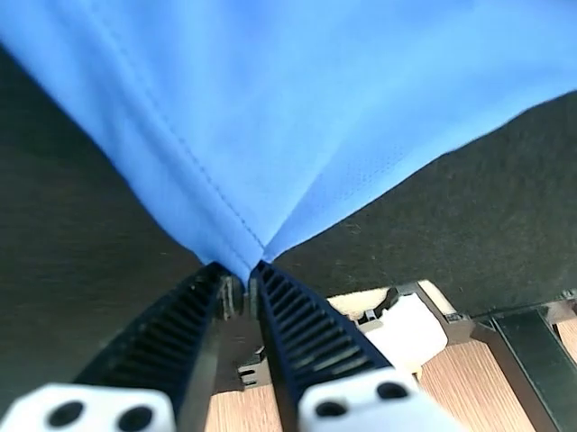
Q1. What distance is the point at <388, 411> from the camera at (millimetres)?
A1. 73

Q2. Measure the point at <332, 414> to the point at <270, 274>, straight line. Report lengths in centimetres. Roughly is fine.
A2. 5

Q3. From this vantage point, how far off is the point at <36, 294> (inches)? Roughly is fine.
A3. 7

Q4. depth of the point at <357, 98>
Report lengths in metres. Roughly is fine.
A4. 0.12

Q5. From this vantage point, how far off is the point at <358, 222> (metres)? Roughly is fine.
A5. 0.18

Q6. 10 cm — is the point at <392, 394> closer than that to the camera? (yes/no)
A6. yes

